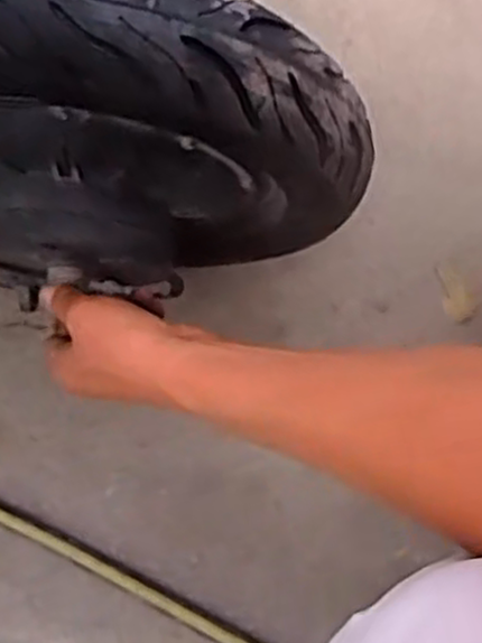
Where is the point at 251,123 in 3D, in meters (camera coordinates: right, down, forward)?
(0.005, -0.093, 0.405)

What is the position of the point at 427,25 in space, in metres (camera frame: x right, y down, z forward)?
(0.169, -0.267, 0.780)

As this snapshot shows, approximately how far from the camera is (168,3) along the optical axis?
14.72 inches

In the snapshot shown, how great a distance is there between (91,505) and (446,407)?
377 mm

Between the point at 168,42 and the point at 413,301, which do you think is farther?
the point at 413,301

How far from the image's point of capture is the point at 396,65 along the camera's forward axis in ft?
2.540

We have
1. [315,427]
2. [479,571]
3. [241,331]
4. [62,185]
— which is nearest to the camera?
[479,571]

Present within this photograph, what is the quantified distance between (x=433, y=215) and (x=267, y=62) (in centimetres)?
35.3

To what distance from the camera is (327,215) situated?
1.784 ft

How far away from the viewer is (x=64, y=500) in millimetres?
641

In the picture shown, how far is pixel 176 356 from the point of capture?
1.415 ft

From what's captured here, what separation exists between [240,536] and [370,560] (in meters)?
0.101

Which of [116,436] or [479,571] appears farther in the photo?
[116,436]

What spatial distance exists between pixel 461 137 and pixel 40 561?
0.502 metres

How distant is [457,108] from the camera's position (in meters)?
0.758

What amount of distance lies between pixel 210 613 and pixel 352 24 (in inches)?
21.03

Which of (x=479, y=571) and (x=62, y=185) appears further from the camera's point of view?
(x=62, y=185)

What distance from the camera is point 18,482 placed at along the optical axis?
2.123 ft

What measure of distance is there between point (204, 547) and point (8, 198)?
0.990 feet

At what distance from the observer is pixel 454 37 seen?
778 millimetres

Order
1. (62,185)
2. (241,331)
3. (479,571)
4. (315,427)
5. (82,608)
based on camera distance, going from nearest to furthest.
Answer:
(479,571)
(315,427)
(62,185)
(82,608)
(241,331)

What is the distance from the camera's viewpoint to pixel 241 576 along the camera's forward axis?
24.31 inches

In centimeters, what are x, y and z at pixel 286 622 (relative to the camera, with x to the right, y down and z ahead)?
(3.4, 22.3, 59.9)
